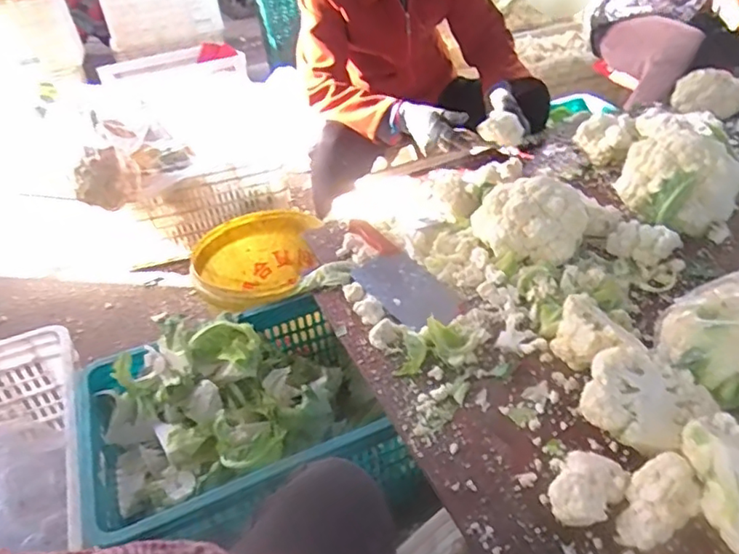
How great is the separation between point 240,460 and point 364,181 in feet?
1.940

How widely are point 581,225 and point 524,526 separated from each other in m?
0.434

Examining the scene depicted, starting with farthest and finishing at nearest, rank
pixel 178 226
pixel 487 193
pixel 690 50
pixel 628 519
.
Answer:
pixel 178 226, pixel 690 50, pixel 487 193, pixel 628 519

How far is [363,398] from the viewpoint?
1075 mm

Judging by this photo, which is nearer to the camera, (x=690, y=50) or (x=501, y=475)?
(x=501, y=475)

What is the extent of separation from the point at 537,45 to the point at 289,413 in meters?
1.541

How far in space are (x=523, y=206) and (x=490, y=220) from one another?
6.9 cm

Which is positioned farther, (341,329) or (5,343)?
(5,343)

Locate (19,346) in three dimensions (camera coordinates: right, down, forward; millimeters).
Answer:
(-593, 118, 1017)

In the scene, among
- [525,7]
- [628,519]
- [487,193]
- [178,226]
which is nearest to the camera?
[628,519]

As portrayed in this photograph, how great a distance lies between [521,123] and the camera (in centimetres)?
112.5

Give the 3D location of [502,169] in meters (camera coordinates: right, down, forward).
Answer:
(0.239, -0.194, 1.030)

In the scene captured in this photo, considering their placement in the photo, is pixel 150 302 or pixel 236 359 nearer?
pixel 236 359

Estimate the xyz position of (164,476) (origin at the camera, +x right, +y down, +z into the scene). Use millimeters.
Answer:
(-290, 284, 842)

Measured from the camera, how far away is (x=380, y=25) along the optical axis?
1.224 metres

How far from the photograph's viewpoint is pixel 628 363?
60.9cm

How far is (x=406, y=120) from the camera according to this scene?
1.141 metres

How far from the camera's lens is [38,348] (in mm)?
1030

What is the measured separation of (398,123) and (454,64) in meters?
0.358

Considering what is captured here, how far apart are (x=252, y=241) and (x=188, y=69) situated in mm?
1272

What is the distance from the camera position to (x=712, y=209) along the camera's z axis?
860mm

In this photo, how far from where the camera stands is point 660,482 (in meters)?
0.534

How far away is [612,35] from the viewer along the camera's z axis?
1.596m
